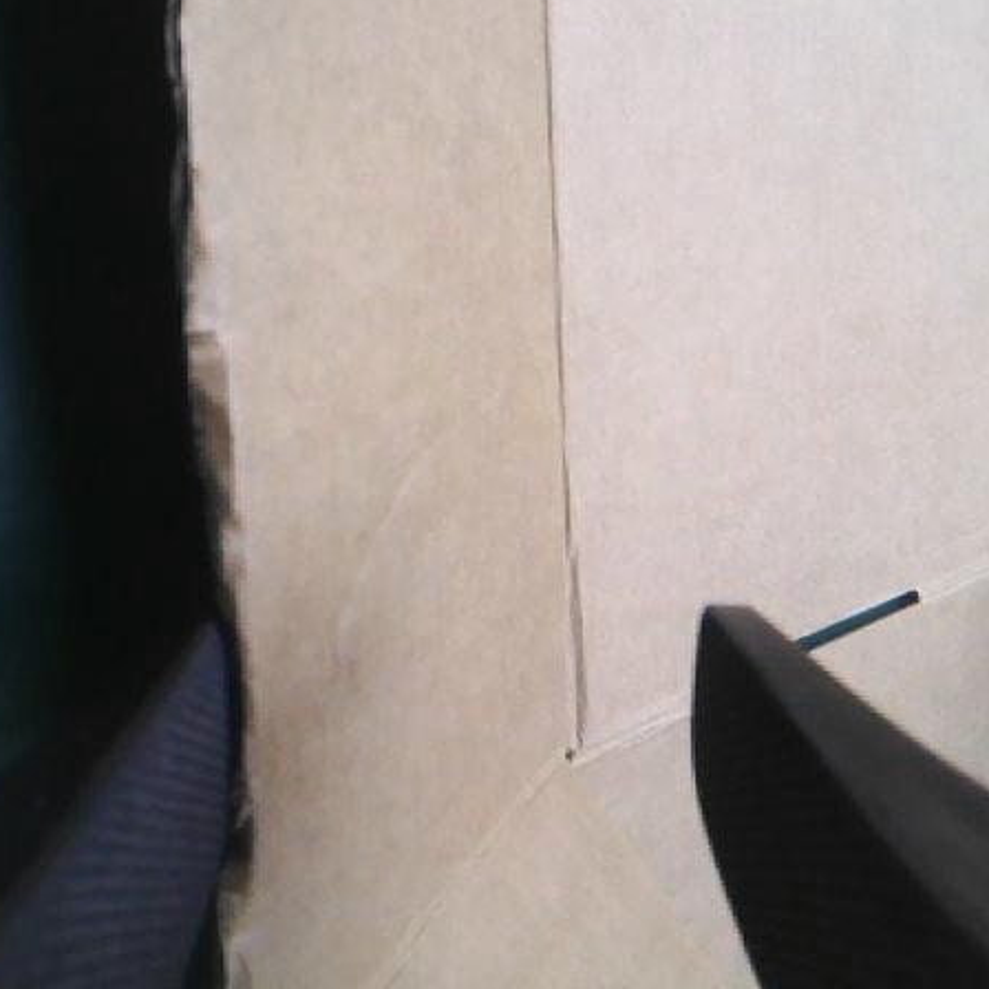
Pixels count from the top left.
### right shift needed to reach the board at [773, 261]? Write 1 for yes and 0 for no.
1

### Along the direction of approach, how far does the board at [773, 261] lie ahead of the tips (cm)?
13.4

